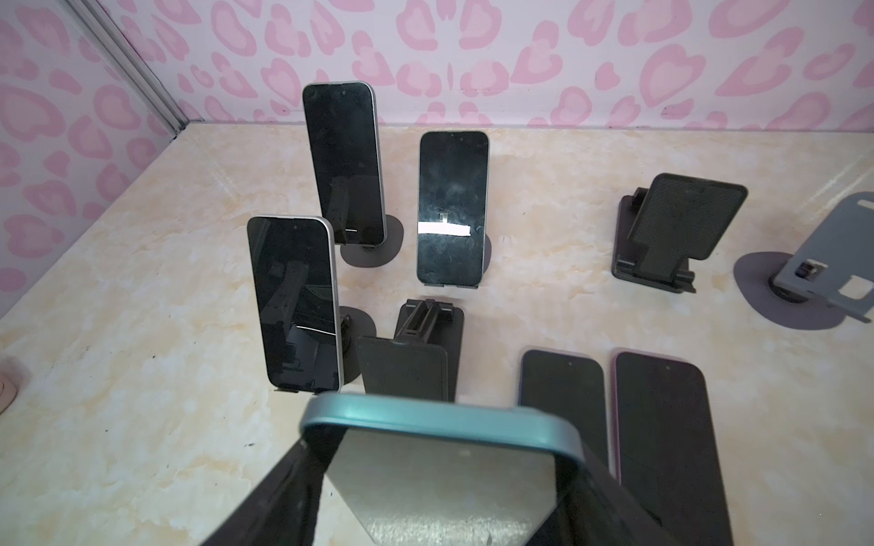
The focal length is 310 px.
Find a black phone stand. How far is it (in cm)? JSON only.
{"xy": [675, 219], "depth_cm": 27.9}
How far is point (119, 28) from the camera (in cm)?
53.7
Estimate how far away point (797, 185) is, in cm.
36.6
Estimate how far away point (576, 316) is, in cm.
31.5
